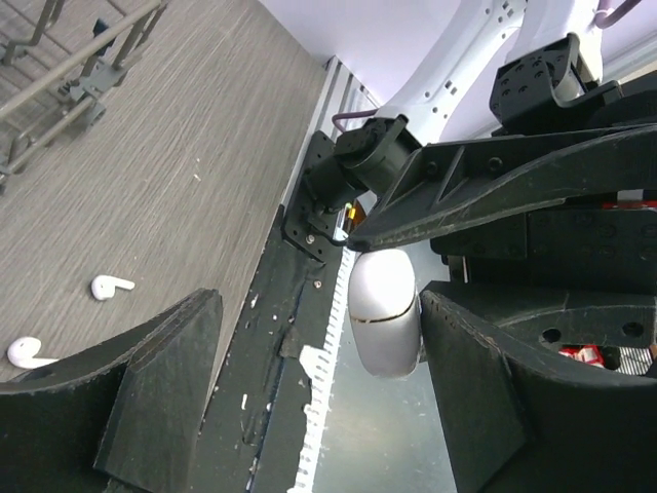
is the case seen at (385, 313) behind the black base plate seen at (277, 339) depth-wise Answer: no
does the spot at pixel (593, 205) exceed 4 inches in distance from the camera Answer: yes
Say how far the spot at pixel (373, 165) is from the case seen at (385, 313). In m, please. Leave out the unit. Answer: 0.313
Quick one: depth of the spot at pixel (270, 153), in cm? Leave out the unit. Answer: 49.3
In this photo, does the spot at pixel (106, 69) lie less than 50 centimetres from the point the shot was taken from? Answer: yes
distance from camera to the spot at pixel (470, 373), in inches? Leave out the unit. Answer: 3.8
